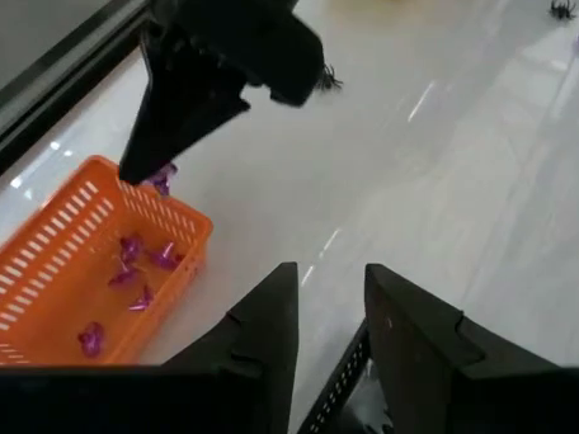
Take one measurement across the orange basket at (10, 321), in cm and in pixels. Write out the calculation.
Real span ~ 11.5 cm
Edges: (18, 231), (140, 350)
Span in pixels = sqrt((140 - 18)**2 + (350 - 231)**2) = 170 px
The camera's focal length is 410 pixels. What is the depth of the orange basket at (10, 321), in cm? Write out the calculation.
Distance from the camera = focal length * real span / span in pixels = 410 * 11.5 / 170 = 27.7 cm
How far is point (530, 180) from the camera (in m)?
0.353
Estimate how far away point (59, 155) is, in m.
0.370
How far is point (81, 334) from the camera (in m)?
0.294
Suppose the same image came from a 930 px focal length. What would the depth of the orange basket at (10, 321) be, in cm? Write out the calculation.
Distance from the camera = focal length * real span / span in pixels = 930 * 11.5 / 170 = 62.9 cm
